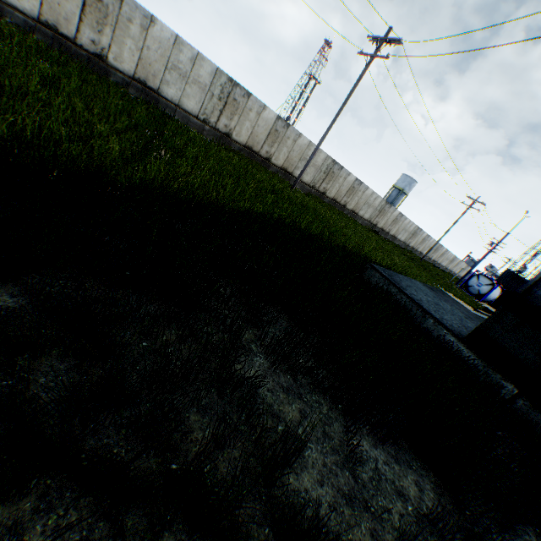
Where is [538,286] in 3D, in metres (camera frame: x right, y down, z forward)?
(5.91, 0.36, 5.96)

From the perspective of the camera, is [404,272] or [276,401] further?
[404,272]

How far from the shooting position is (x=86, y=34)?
12070 mm

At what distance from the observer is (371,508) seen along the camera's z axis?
2258 mm

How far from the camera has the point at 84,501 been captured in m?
1.39

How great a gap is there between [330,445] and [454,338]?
5.50 m

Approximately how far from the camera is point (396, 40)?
1371 cm

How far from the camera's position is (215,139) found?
1750 centimetres

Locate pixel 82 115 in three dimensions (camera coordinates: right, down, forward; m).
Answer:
(-3.74, -3.08, 5.38)

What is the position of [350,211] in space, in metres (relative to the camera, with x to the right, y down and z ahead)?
(8.53, -6.27, 28.88)

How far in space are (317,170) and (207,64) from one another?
37.9 feet

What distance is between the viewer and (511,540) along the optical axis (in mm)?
2848

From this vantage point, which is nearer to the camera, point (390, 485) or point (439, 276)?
point (390, 485)

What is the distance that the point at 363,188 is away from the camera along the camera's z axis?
27719mm

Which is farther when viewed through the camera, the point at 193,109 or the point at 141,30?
the point at 193,109

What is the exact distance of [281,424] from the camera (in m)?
2.46

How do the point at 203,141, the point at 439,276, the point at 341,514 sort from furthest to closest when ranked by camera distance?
the point at 439,276 → the point at 203,141 → the point at 341,514

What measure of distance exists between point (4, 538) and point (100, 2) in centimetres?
1767

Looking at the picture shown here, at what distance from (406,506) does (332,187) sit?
25.4 meters

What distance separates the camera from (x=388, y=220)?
3362 centimetres

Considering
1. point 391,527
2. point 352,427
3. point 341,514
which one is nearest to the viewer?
point 341,514

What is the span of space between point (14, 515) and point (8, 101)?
18.0 ft

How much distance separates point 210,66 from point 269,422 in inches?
716
